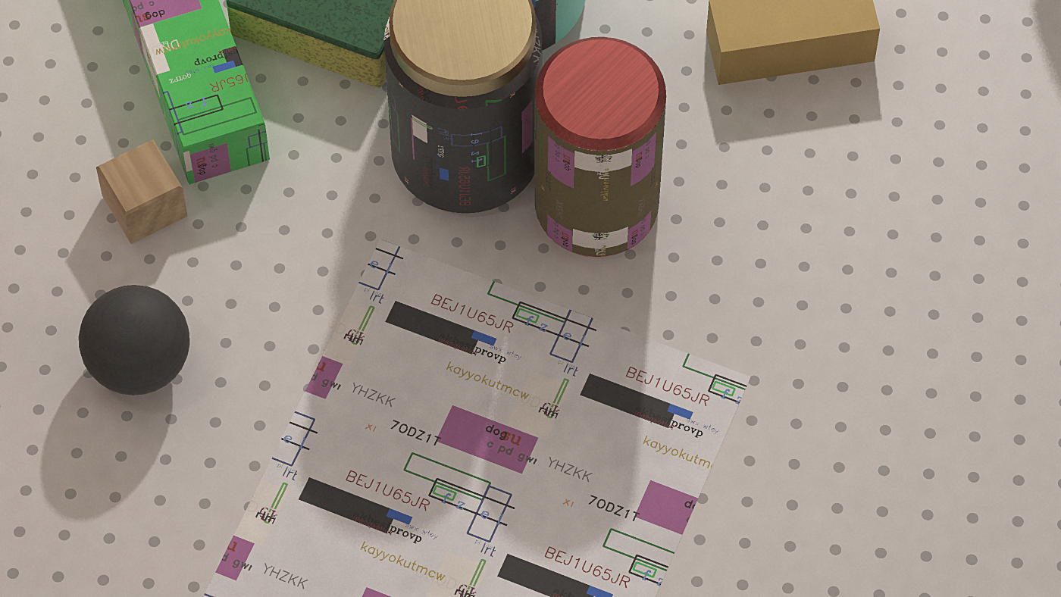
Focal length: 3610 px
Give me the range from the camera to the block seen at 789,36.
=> 1.93 m
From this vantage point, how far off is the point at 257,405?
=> 1.86 m
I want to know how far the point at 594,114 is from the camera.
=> 1.80 m
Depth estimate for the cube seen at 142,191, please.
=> 1.88 m
